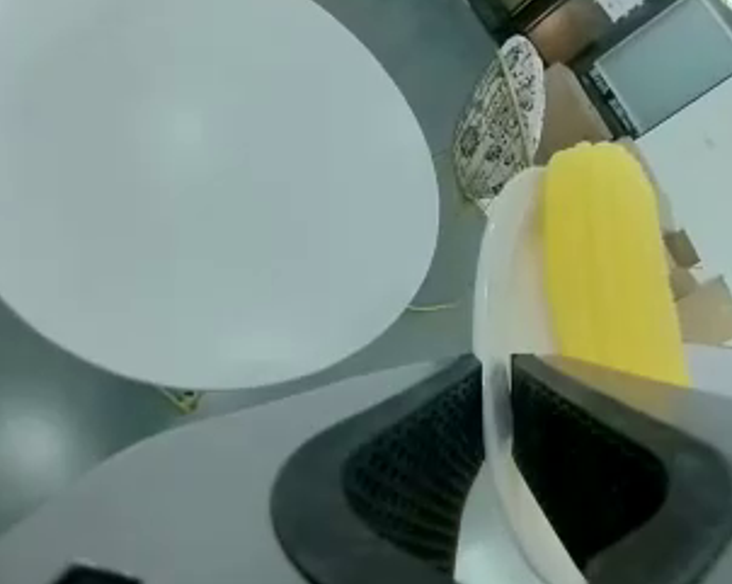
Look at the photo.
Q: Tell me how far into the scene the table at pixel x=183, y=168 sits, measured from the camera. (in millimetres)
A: 284 mm
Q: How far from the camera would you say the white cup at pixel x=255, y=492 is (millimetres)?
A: This image doesn't seem to have a white cup in it.
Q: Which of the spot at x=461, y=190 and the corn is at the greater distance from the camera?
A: the spot at x=461, y=190
